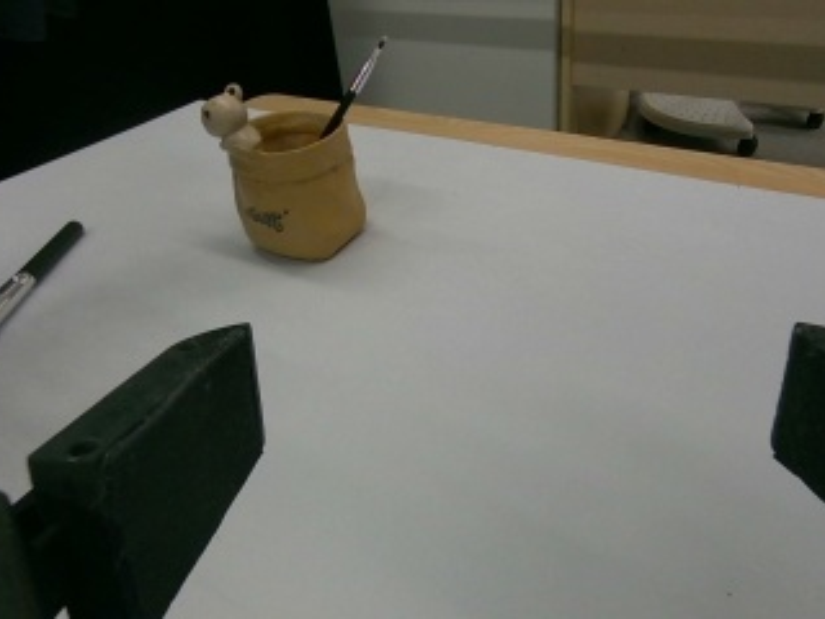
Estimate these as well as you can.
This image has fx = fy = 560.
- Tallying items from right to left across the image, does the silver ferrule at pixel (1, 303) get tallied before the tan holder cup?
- no
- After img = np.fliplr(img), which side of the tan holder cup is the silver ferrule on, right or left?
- right
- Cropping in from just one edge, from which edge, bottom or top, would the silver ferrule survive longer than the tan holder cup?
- top
